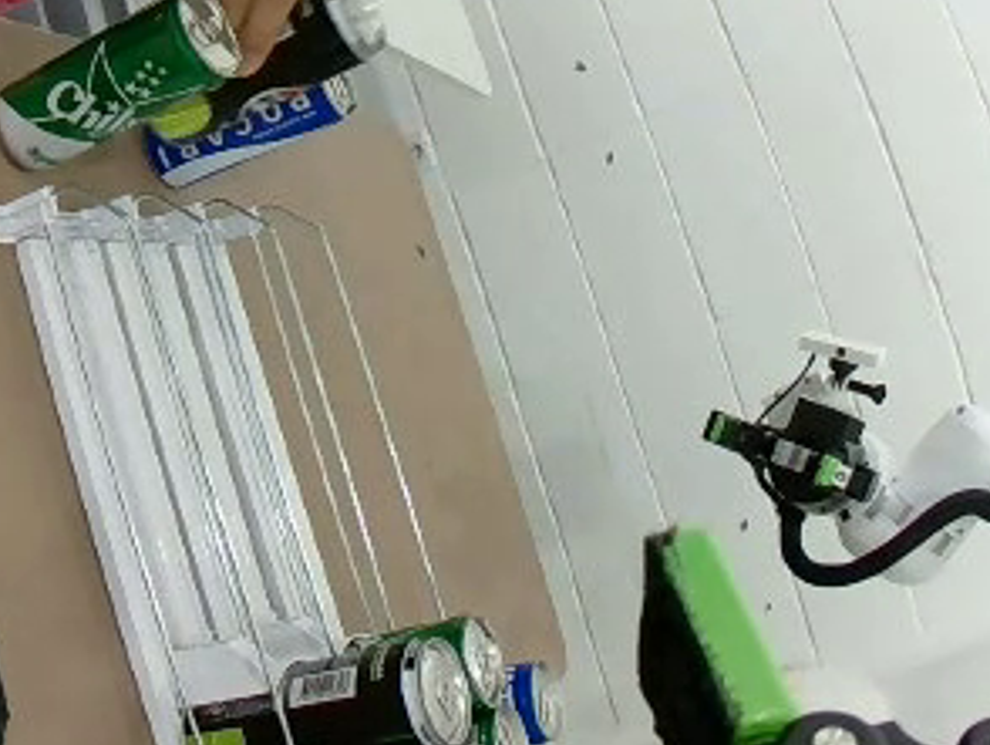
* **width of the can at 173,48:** 49 mm
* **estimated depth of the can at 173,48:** 582 mm
